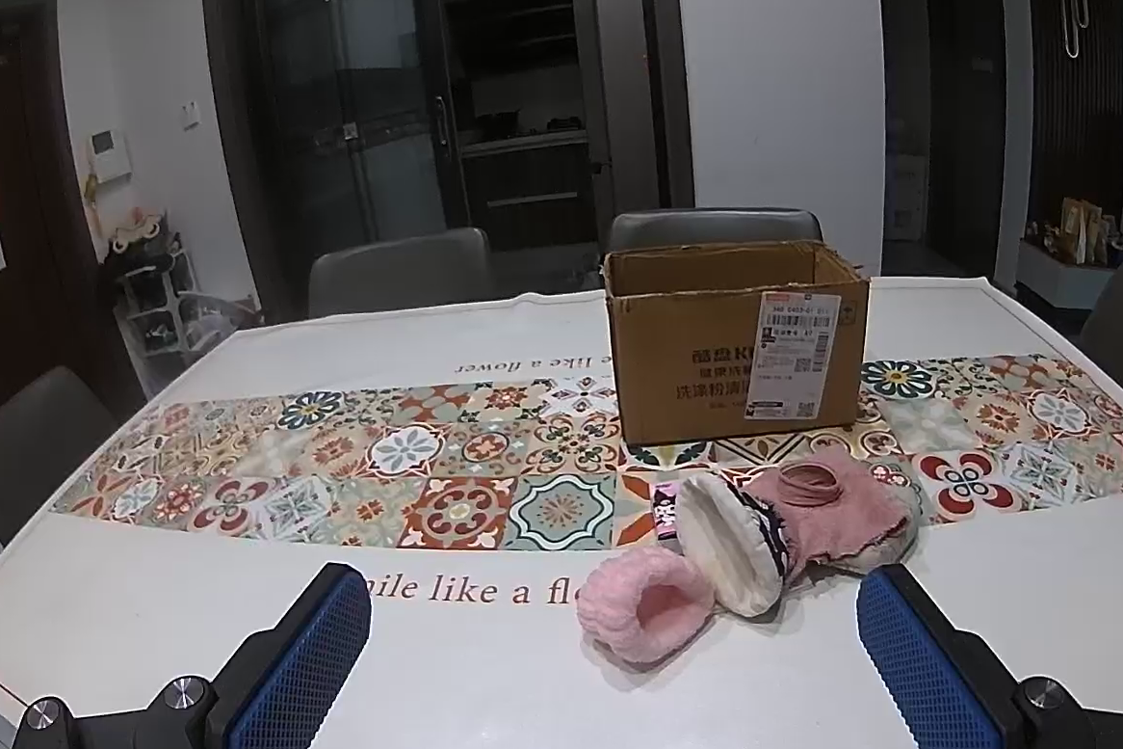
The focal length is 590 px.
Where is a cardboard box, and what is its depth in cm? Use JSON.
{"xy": [687, 338], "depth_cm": 50.5}
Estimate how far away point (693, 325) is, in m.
0.50
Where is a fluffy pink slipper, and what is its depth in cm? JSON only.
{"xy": [644, 603], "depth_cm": 34.6}
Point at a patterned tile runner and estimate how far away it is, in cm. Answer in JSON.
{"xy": [526, 465], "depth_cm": 56.1}
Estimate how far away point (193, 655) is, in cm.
35.8
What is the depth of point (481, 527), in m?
0.48
